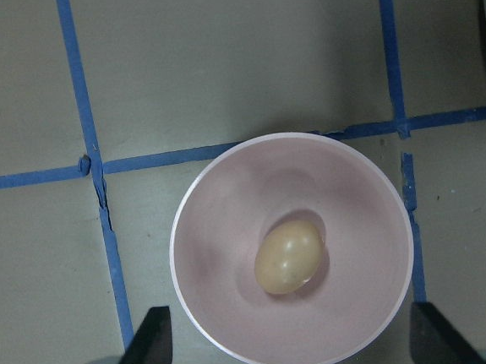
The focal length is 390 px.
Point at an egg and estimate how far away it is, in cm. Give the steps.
Position in the image: (290, 253)
Edges: (260, 285), (316, 229)
Apparent span = √((316 − 260)² + (285 − 229)²) = 79 px
Actual span ≈ 5.7 cm
Distance from the camera = focal length × actual span / apparent span = 390 × 5.7 / 79 = 28.1 cm
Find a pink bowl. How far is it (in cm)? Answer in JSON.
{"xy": [275, 179], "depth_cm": 29.2}
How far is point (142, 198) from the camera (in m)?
0.305
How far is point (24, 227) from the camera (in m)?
0.309
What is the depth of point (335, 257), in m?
0.295
